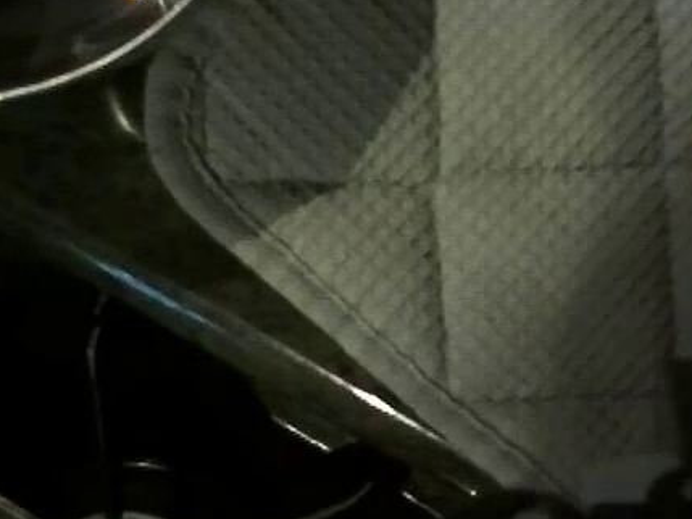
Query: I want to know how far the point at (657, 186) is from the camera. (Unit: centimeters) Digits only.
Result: 26
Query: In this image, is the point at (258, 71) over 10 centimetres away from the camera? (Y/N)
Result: Y
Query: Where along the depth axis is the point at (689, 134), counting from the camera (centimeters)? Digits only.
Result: 26
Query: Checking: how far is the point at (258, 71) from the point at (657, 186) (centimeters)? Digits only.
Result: 9
